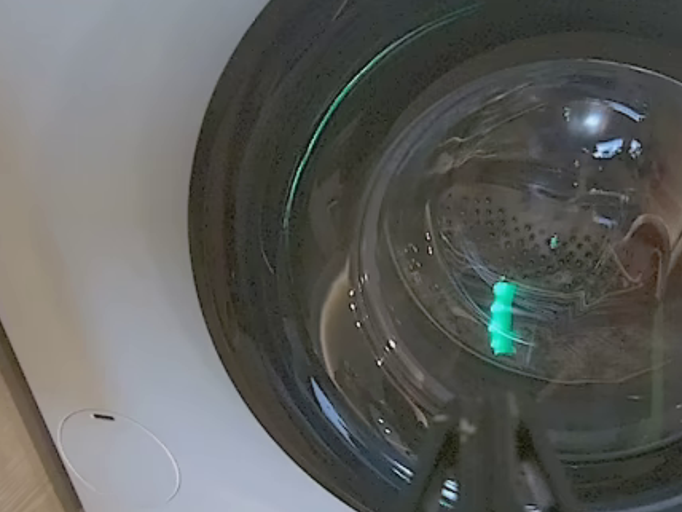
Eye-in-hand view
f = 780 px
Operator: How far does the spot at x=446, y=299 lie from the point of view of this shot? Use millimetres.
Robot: 547 millimetres
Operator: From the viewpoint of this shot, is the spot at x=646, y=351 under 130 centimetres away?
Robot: Yes
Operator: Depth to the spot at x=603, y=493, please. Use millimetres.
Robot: 546 millimetres
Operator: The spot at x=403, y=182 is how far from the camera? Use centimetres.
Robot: 50.9 centimetres
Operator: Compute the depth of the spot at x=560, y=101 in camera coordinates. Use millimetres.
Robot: 451 millimetres
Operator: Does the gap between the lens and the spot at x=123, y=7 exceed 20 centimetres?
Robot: Yes
